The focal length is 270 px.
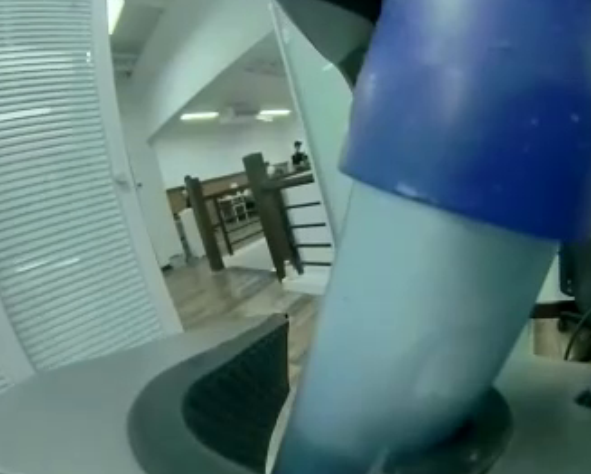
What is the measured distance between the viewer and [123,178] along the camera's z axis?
75.5 centimetres

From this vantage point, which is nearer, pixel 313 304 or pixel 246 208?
pixel 313 304

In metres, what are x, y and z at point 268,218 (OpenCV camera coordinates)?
(-0.262, -0.179, 2.633)

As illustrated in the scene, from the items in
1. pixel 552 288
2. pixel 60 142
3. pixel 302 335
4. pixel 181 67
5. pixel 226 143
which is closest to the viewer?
pixel 60 142

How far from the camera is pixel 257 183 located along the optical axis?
102.15 inches

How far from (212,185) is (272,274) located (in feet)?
6.508

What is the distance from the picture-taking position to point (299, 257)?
105.72 inches

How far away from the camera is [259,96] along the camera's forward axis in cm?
372.4

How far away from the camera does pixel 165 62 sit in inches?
117.96

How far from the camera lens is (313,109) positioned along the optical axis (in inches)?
52.20

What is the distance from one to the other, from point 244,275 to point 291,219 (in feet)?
4.094

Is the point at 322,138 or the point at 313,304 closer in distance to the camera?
the point at 322,138

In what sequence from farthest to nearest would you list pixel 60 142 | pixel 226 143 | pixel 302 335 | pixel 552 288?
1. pixel 226 143
2. pixel 302 335
3. pixel 552 288
4. pixel 60 142

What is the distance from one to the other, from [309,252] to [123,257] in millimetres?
1935

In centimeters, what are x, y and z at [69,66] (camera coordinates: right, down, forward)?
(-70.6, -48.0, 59.4)

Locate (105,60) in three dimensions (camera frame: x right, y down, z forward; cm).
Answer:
(-62.7, -53.4, 66.2)

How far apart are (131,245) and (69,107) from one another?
0.457 m

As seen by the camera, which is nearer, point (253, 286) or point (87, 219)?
point (87, 219)

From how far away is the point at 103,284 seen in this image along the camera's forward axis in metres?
0.733

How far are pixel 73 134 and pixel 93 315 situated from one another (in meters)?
0.527

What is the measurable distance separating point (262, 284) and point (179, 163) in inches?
98.52

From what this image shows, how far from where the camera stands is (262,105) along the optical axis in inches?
148.95

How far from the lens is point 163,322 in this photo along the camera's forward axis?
0.857 m
